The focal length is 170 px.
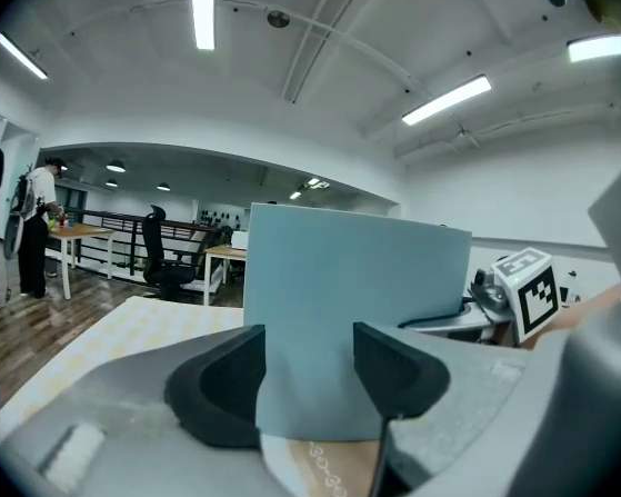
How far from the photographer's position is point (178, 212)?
208.46 inches

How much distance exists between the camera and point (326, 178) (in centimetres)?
269.6

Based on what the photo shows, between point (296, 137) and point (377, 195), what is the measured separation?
183.5 centimetres

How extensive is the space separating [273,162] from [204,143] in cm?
108.2

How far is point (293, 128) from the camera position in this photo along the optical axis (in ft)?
7.810

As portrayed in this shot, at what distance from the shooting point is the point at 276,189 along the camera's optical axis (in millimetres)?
5786

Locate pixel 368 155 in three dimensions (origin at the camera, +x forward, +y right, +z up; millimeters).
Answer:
(2910, 1131, 1814)

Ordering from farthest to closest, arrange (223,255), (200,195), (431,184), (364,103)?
1. (200,195)
2. (431,184)
3. (364,103)
4. (223,255)

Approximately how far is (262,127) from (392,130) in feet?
7.756

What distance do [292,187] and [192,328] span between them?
6.042 metres

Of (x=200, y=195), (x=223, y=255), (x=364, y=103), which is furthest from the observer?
(x=200, y=195)

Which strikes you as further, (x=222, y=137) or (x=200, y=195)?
(x=200, y=195)

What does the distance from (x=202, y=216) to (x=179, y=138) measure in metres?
4.369

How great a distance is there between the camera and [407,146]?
2.807 m

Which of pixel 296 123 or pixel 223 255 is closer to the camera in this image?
pixel 223 255

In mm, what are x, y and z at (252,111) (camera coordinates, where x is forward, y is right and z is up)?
(2112, -913, 2155)

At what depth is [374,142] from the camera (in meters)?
2.938

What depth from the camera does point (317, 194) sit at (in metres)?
5.939

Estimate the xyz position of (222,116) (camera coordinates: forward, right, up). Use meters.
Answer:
(1.970, -1.344, 2.014)

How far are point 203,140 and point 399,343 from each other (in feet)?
9.694

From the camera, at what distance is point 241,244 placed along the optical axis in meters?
2.216

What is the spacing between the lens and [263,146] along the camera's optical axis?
226.5cm
